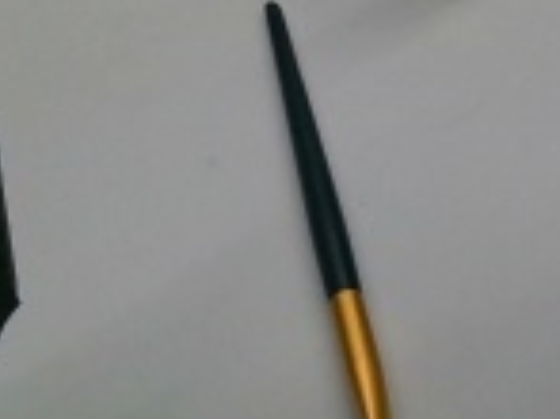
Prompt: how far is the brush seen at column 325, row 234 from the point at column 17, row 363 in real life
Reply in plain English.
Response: I'd say 2.7 inches.

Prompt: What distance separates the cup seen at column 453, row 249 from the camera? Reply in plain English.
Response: I don't see the cup anywhere in the frame.

